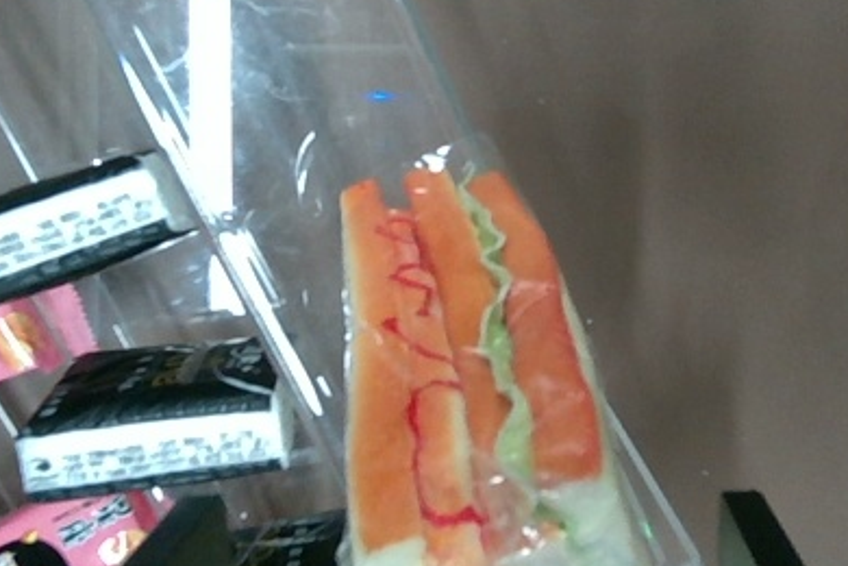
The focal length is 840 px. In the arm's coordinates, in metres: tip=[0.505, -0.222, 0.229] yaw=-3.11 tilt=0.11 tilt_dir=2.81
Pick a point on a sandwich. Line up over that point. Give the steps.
Sandwich: pixel (475, 421)
Going straight down, the gripper lands at: (481, 500)
Offset right in the image ≈ -0.001 m
Offset up in the image ≈ 0.014 m
Image right, in the arm's axes = (cos(yaw), sin(yaw)) = (cos(-3.11), sin(-3.11)) = (-1.000, -0.032)
Image up, in the arm's axes = (-sin(yaw), cos(yaw)) = (0.032, -1.000)
Move = offset right · image right + offset up · image up = -0.001 · (-1.000, -0.032) + 0.014 · (0.032, -1.000) = (0.001, -0.014) m
Goal = tip + move = (0.505, -0.222) + (0.001, -0.014) = (0.506, -0.236) m
Length of the move = √(0.001² + (-0.014)²) = 0.014 m
Already lined up (within 0.02 m)? 0.014 < 0.02, so yes
